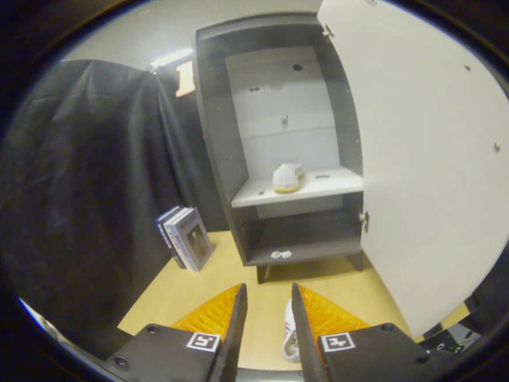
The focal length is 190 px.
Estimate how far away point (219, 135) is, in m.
0.437
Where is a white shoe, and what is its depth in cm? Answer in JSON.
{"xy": [290, 172], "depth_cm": 43.6}
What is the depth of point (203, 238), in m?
0.774
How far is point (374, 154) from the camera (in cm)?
34.4
